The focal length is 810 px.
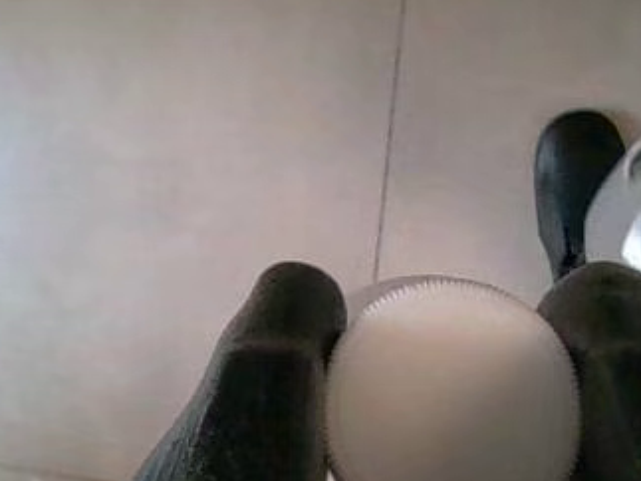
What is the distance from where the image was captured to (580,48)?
60.7 centimetres

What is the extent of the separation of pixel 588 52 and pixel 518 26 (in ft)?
0.185

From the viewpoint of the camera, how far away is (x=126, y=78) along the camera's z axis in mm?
680

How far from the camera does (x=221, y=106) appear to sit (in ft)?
2.195

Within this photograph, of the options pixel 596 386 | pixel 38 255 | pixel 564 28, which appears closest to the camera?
pixel 596 386

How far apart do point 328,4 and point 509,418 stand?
596mm

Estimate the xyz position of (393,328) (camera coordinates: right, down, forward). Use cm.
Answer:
(0.8, 0.9, 8.6)

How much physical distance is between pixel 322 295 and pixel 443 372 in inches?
0.81

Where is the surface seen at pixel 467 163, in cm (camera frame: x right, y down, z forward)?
(11.7, -6.0, 63.9)

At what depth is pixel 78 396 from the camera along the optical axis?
0.734 m

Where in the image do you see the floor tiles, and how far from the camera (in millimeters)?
[102, 90], 686 millimeters

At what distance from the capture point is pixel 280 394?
0.072m

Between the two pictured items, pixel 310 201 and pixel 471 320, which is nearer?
pixel 471 320

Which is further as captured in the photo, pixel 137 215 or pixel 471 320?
pixel 137 215

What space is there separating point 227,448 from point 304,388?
0.011 m

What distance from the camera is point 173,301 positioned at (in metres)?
0.706

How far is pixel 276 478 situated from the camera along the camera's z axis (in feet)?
0.204

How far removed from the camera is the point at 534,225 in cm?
63.4
